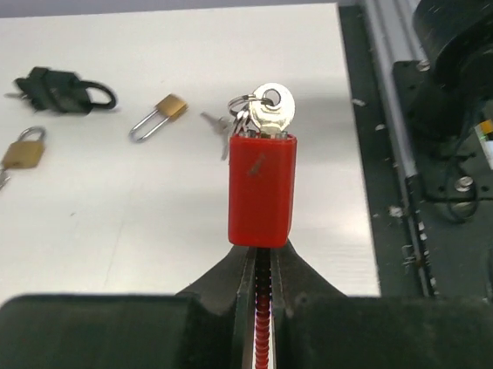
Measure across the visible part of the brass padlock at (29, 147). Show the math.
Real size ≈ 3.7 cm
Opposite edges: (9, 147), (44, 147)
Apparent size = 44 - 9 = 35 px
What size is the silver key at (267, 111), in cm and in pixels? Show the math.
Real size ≈ 1.5 cm
Opposite edges: (254, 125), (289, 90)
Apparent size = sqrt((289 - 254)^2 + (125 - 90)^2) = 49 px
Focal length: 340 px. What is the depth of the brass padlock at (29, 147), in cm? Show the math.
Distance = focal length * real size / apparent size = 340 * 3.7 / 35 = 35.9 cm
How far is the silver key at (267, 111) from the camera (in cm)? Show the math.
Distance = focal length * real size / apparent size = 340 * 1.5 / 49 = 10.4 cm
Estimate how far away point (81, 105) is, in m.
0.40
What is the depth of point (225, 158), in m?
0.37
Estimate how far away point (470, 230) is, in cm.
30.3
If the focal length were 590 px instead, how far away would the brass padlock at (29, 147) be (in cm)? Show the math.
Distance = focal length * real size / apparent size = 590 * 3.7 / 35 = 62.4 cm
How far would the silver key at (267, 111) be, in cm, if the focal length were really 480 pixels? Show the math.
Distance = focal length * real size / apparent size = 480 * 1.5 / 49 = 14.7 cm
